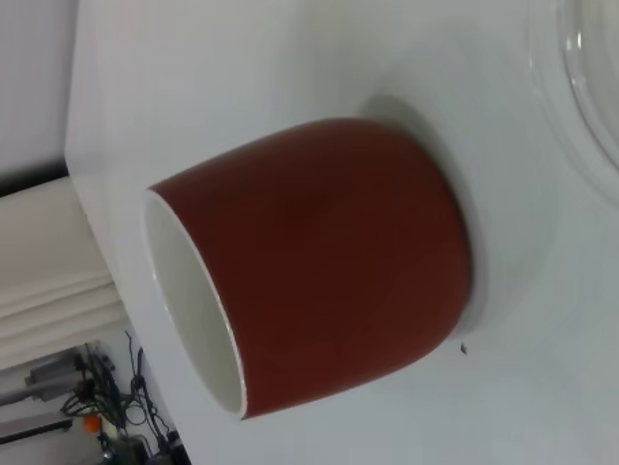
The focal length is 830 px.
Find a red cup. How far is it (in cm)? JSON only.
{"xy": [310, 251], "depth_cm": 24.9}
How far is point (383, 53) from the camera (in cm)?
28.6
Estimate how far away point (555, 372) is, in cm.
26.8
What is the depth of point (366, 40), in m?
0.292
